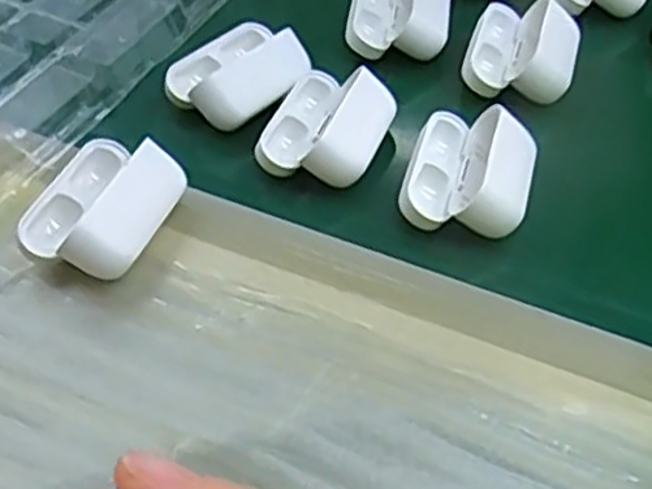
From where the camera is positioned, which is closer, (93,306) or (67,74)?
(93,306)

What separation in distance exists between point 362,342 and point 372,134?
112mm

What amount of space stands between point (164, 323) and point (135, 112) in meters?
0.14

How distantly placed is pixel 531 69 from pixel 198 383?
22.0 centimetres

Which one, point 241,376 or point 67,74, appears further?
point 67,74

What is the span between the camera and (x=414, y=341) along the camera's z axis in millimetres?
323

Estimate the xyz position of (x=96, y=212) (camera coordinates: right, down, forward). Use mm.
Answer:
(-91, -13, 342)

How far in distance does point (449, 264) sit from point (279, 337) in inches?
3.91

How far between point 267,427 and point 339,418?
0.03m

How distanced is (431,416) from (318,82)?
0.19 m

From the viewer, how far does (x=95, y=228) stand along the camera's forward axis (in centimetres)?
34.0

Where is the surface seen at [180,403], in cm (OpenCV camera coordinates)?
(-5.2, 5.7, 30.8)

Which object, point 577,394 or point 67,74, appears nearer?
point 577,394

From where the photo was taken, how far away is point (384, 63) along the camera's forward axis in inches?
17.82

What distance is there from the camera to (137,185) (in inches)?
14.02

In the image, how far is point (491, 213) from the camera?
1.158 feet

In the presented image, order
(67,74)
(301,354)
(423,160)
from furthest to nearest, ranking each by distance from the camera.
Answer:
(67,74) → (423,160) → (301,354)

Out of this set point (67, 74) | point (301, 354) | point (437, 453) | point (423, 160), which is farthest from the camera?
point (67, 74)

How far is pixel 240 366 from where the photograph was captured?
1.043ft

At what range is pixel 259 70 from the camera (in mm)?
421

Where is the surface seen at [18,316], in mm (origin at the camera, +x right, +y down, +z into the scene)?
(-122, 29, 344)

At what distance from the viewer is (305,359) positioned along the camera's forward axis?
0.32m

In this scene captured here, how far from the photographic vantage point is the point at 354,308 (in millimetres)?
340
